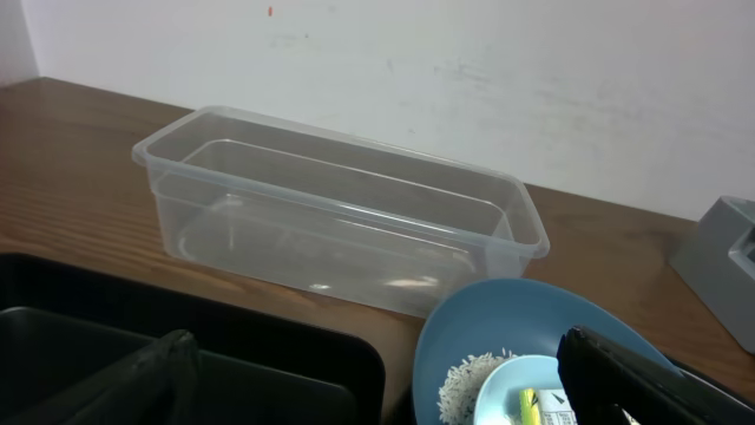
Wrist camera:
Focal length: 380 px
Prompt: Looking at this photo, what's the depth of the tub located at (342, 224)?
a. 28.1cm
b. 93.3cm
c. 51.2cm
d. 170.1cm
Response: a. 28.1cm

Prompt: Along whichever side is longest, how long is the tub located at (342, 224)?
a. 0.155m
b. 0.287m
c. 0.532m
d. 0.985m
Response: b. 0.287m

